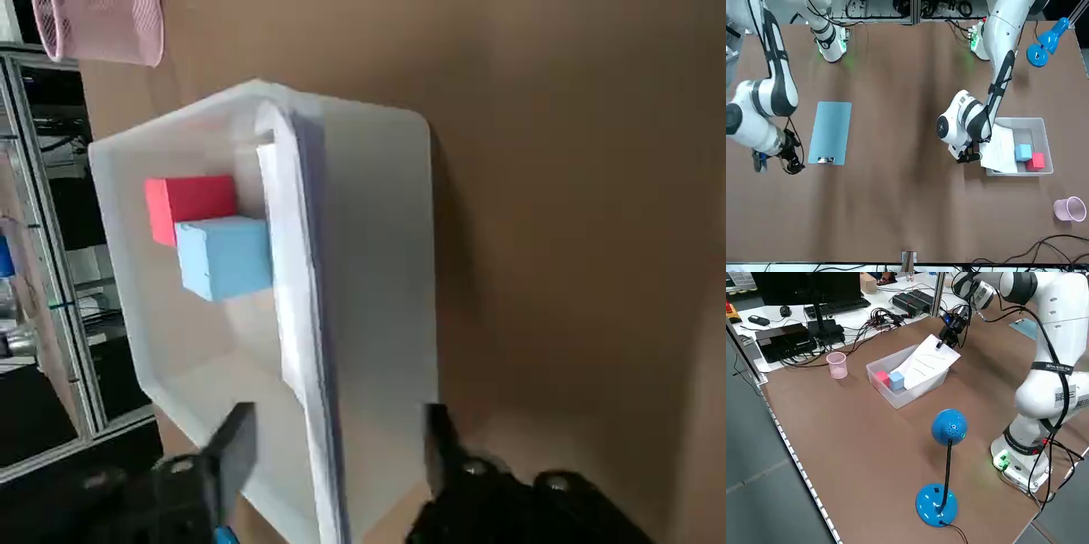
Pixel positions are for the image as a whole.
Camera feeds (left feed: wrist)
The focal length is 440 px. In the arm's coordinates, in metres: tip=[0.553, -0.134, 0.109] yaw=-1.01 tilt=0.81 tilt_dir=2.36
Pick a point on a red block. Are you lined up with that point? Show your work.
Red block: at (188, 201)
Spot straight below the gripper: (502, 333)
Error right in the image ~ -0.290 m
Error up in the image ~ 0.046 m
Image right, in the arm's axes = (cos(yaw), sin(yaw)) = (cos(-1.01), sin(-1.01)) = (0.532, -0.847)
Image up, in the arm's axes = (-sin(yaw), cos(yaw)) = (0.847, 0.532)
Move = error right * image right + error up * image up = -0.290 * (0.532, -0.847) + 0.046 * (0.847, 0.532) = (-0.115, 0.270) m
Target = tip + move = (0.553, -0.134) + (-0.115, 0.270) = (0.438, 0.136) m
Length of the move = sqrt((-0.115)**2 + 0.270**2) = 0.293 m
Lined up (within 0.02 m)? 0.293 >= 0.02, so no
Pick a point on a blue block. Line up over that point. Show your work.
Blue block: at (227, 256)
Spot straight below the gripper: (502, 333)
Error right in the image ~ -0.227 m
Error up in the image ~ 0.008 m
Image right, in the arm's axes = (cos(yaw), sin(yaw)) = (cos(-1.01), sin(-1.01)) = (0.532, -0.847)
Image up, in the arm's axes = (-sin(yaw), cos(yaw)) = (0.847, 0.532)
Move = error right * image right + error up * image up = -0.227 * (0.532, -0.847) + 0.008 * (0.847, 0.532) = (-0.114, 0.197) m
Target = tip + move = (0.553, -0.134) + (-0.114, 0.197) = (0.439, 0.063) m
Length of the move = sqrt((-0.114)**2 + 0.197**2) = 0.228 m
Lined up before the move (within 0.02 m)? 0.228 >= 0.02, so no
